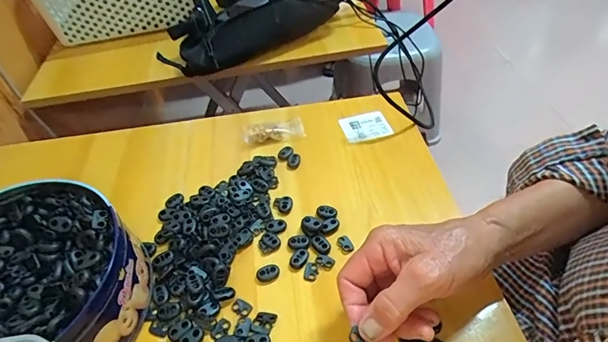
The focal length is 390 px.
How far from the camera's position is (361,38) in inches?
26.56

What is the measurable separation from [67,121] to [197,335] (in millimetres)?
984

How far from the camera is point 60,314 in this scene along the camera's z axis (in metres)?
0.291

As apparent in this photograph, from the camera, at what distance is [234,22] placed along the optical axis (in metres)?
0.609

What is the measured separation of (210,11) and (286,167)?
354 millimetres

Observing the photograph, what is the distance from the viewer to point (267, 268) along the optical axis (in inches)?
14.60

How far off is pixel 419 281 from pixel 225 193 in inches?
9.68

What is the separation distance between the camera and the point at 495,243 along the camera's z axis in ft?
0.947

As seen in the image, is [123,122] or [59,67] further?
[123,122]

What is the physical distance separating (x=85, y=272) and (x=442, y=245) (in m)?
0.270

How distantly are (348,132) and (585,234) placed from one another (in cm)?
26.8

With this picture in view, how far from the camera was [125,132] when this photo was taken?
54.0 centimetres

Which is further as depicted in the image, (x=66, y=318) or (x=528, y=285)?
(x=528, y=285)

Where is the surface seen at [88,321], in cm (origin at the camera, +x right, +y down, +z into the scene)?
(-15.6, 10.9, 28.4)

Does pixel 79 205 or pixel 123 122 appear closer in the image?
pixel 79 205

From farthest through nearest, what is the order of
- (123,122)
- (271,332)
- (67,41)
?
(123,122) → (67,41) → (271,332)

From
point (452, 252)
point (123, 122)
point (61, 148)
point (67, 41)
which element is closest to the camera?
point (452, 252)

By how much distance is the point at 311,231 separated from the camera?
0.397 m

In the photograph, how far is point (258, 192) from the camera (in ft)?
1.435

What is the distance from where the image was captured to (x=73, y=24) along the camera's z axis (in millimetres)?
714

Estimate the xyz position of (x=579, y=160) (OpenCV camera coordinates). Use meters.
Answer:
(0.242, -0.009, 0.345)

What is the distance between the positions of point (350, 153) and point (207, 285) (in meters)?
0.224

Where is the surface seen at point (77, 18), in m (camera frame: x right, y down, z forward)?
(-0.410, -0.276, 0.710)
